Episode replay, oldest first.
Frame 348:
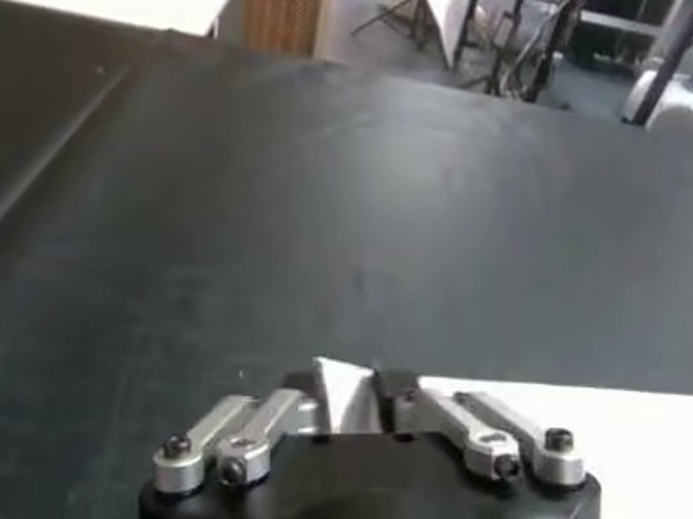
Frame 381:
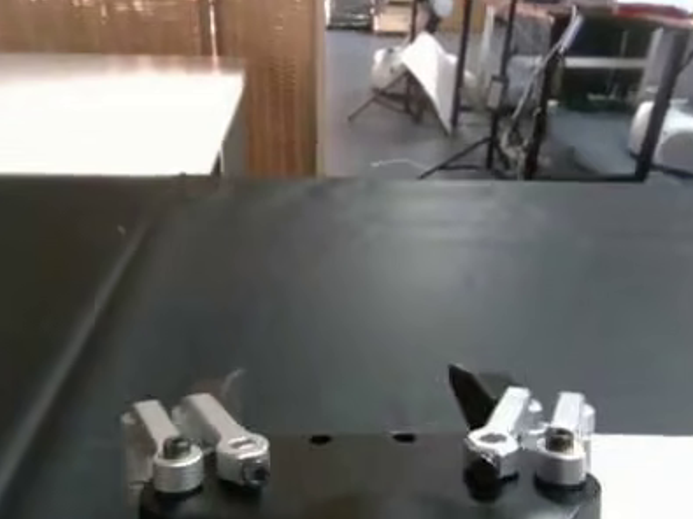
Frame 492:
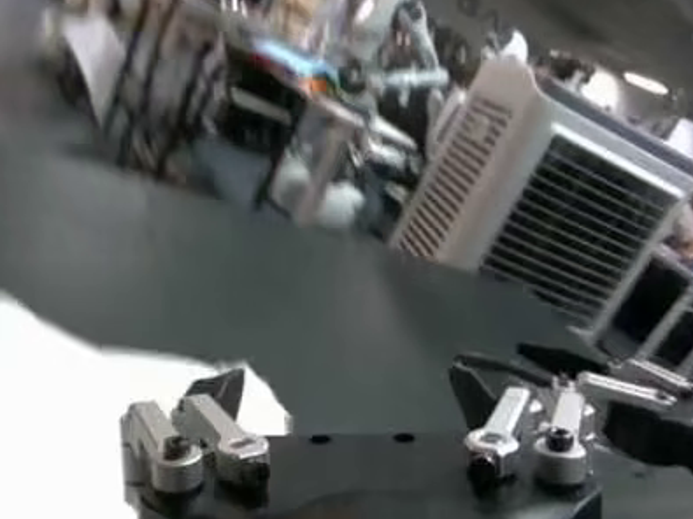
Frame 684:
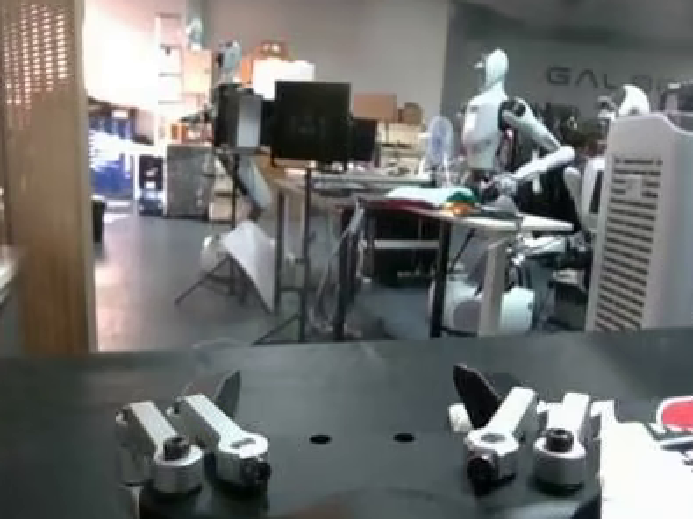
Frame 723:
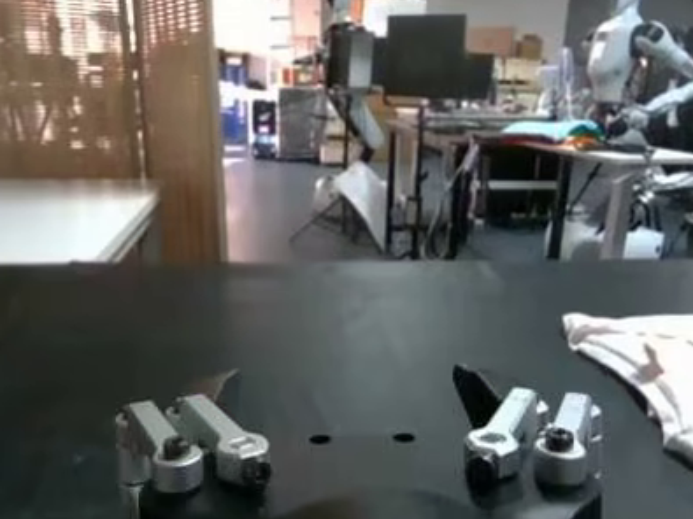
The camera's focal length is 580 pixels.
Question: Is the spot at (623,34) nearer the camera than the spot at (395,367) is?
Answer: no

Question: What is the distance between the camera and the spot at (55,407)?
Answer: 40.6 cm

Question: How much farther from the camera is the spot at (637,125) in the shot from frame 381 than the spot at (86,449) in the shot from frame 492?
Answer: 257.0 cm

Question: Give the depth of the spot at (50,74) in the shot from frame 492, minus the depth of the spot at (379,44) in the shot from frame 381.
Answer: -197.4 cm

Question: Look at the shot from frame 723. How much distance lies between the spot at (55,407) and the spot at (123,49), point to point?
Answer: 108.6 cm

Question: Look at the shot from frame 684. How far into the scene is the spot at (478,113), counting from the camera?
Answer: 297.7 cm

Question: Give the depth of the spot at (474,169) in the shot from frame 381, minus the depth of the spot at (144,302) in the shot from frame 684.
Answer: -80.6 cm

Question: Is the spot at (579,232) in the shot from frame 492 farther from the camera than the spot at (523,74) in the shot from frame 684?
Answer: no

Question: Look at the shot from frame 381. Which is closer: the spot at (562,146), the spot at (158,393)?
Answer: the spot at (158,393)

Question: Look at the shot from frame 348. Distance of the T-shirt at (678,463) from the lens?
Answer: 24.9 cm

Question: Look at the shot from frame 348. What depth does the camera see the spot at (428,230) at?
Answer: 35.0 cm

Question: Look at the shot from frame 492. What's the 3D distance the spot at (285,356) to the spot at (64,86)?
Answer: 326.7 cm

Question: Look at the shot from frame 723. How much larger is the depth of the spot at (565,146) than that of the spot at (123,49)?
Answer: 59.3 cm

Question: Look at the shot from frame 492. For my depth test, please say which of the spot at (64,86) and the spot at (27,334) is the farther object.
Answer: the spot at (64,86)

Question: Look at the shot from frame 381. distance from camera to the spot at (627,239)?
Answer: 47.2 cm

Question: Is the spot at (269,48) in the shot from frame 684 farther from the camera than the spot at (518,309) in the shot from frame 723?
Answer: yes

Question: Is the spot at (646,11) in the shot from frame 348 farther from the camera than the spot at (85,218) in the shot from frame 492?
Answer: yes

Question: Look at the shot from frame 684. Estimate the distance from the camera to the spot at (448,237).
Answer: 262.3 cm

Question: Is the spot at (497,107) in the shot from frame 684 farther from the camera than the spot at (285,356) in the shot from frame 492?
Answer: yes

